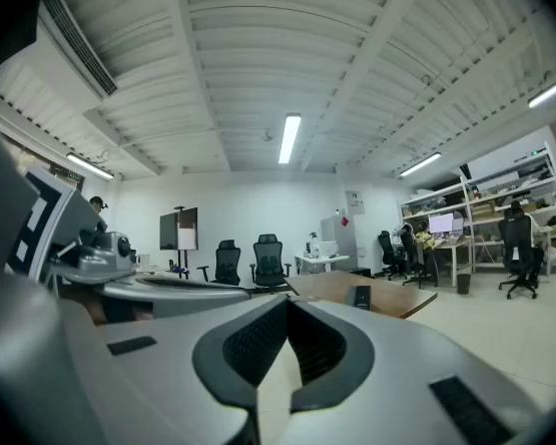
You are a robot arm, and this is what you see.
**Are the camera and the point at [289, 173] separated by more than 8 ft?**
yes

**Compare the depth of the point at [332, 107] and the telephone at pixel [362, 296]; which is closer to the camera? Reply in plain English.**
The telephone at pixel [362, 296] is closer to the camera.

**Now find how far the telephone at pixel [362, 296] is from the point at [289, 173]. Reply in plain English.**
10 ft or so.

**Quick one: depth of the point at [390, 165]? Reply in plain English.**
Around 11 ft.

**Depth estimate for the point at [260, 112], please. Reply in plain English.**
6 ft.

